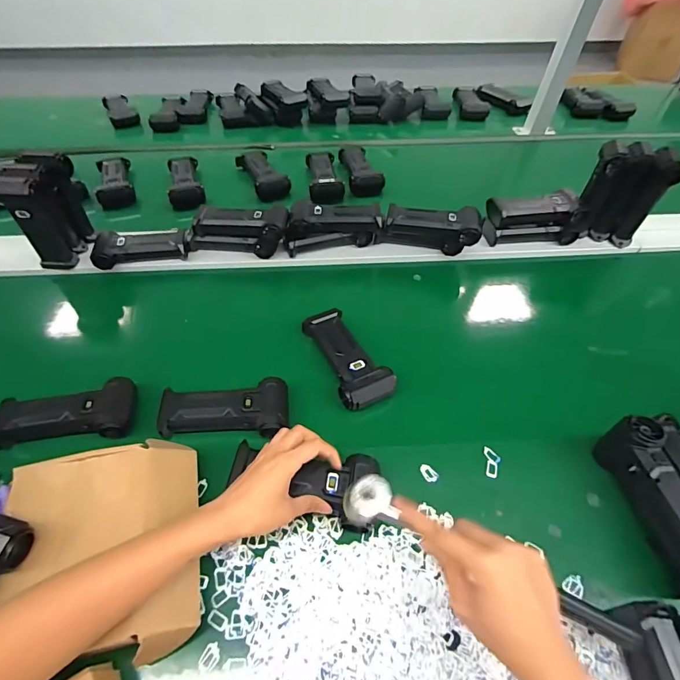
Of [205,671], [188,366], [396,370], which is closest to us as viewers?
[205,671]

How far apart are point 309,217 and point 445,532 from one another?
517 mm

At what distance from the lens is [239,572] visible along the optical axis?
0.383 meters

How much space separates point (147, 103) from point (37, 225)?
64.6 centimetres

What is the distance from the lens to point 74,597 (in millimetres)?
278

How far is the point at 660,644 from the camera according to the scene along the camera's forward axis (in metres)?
0.331

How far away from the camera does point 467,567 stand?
1.017 feet

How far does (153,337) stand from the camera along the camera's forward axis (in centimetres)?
81.9

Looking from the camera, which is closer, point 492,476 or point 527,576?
point 527,576

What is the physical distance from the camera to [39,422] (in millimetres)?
456

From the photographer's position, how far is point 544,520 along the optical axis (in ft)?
1.429

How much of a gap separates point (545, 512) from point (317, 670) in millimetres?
274

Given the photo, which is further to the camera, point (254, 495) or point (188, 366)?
point (188, 366)

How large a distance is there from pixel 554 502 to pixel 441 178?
97.0 centimetres

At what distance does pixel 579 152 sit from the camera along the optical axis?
1163 millimetres

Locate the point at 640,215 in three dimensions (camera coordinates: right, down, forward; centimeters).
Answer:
(51.1, -21.7, 72.3)

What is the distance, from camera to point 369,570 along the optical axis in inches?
15.42

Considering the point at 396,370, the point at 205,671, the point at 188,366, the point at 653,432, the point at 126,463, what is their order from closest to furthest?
the point at 205,671 → the point at 126,463 → the point at 653,432 → the point at 396,370 → the point at 188,366

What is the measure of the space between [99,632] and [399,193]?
1188 mm

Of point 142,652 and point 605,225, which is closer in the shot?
point 142,652

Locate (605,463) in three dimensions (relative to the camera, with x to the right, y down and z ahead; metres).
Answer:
(0.296, 0.139, 0.475)

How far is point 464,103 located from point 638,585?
1.113 m

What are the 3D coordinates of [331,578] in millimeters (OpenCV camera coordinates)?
(-11, 227, 383)
